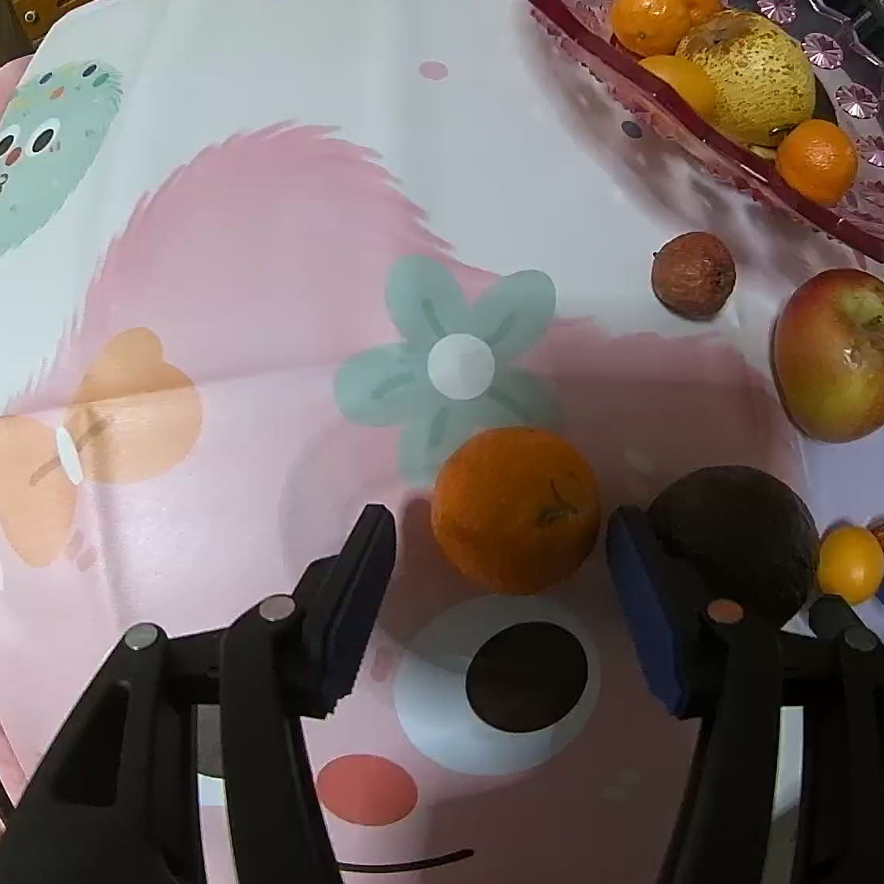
* **the cartoon-print cloth depth estimate:** 5.5 in
* **the large orange depth estimate:** 4.3 in
* **the yellow pear depth estimate:** 5.5 in
* **the dark avocado depth estimate:** 4.2 in
* **the large orange width:** 1.7 in
